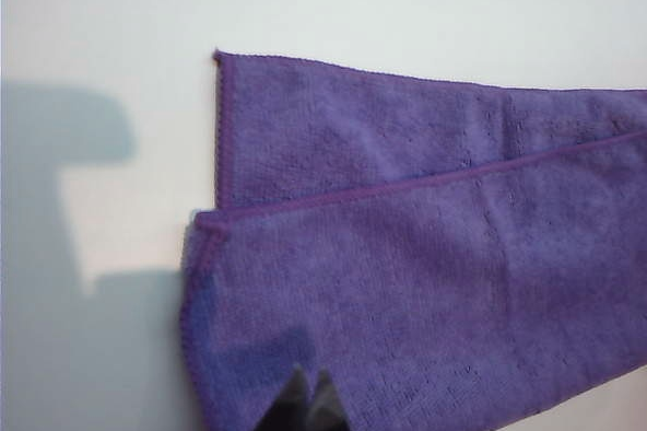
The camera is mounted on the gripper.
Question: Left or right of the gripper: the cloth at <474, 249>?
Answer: Right

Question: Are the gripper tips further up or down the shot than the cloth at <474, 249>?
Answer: Down

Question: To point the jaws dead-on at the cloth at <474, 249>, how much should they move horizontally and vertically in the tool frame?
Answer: Right: 6.3 cm; down: 5.9 cm

